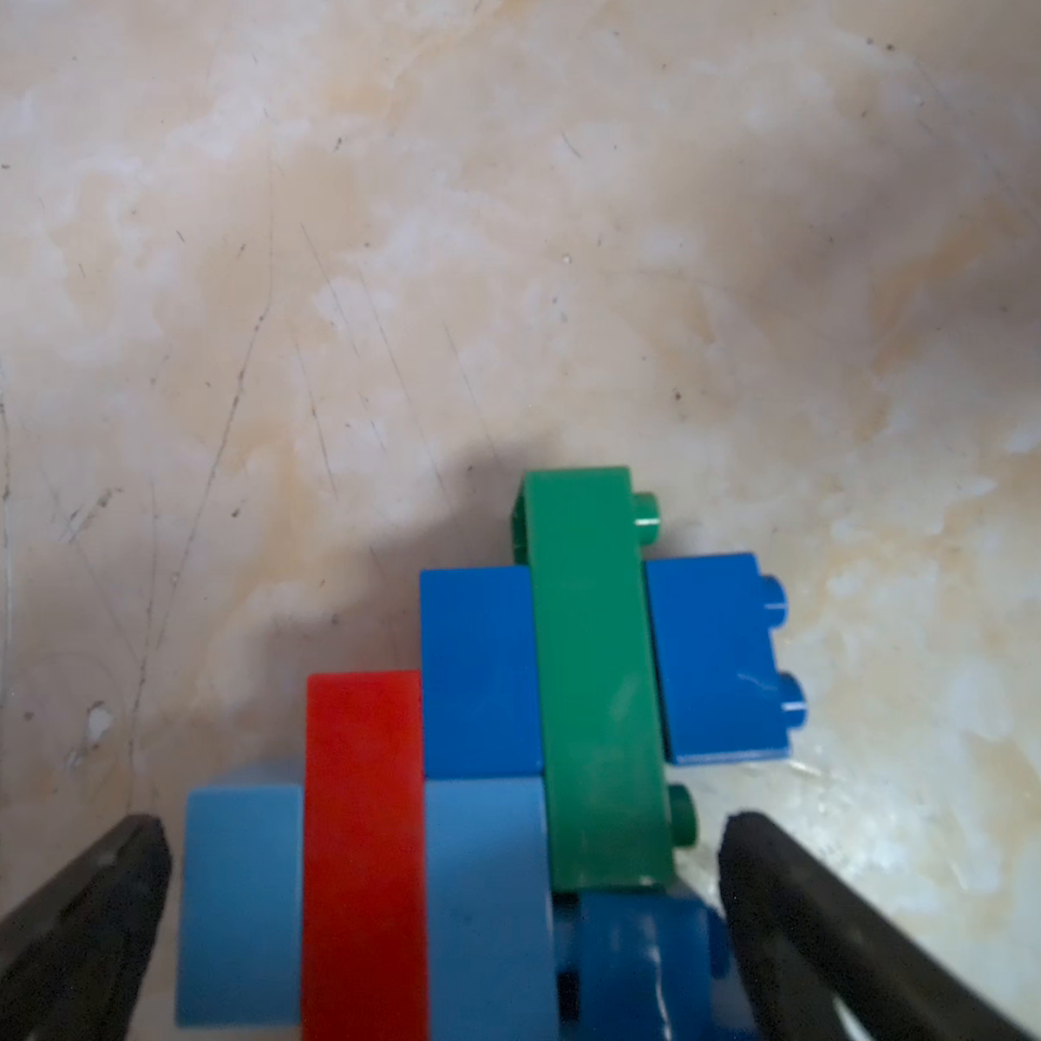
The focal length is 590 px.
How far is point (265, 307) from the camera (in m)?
0.147
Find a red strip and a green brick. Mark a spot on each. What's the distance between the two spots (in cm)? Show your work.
Red strip: at (363, 796), depth ≈ 9.3 cm
Green brick: at (582, 526), depth ≈ 10.3 cm
Gap in the image plane ≈ 5.5 cm
Depth gap = 10.3 − 9.3 = 1.0 cm
Distance = √(gap in the image plane² + depth gap²) = √(5.5² + 1.0²) = 5.6 cm
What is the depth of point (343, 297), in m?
0.146
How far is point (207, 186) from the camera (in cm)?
15.5
